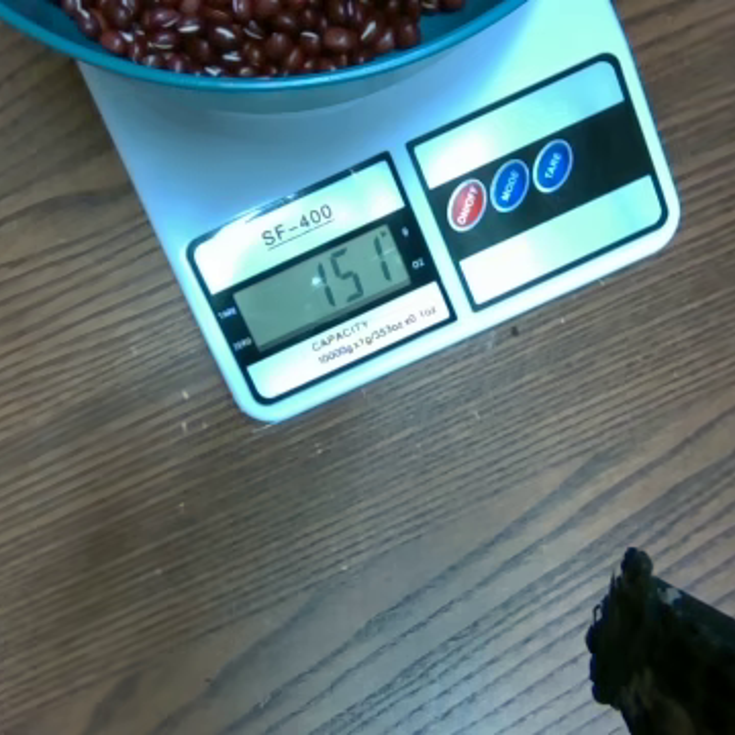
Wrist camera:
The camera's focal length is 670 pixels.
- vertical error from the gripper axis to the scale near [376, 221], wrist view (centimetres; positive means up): 2
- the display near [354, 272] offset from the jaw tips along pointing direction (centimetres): 13
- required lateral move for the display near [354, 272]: right
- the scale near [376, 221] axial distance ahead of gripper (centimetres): 13
